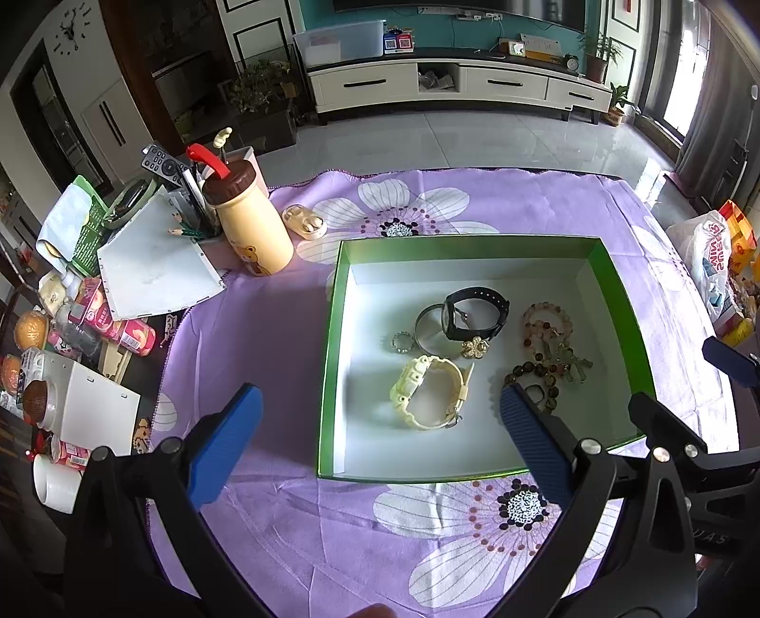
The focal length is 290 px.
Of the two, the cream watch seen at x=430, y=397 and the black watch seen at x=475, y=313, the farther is the black watch.
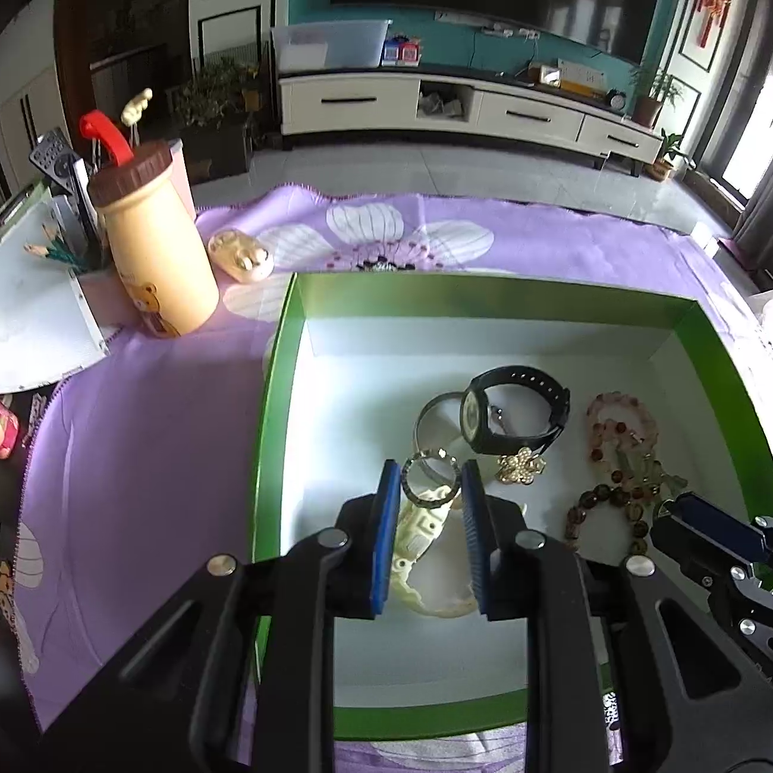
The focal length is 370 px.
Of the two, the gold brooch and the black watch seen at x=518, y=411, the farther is the black watch.
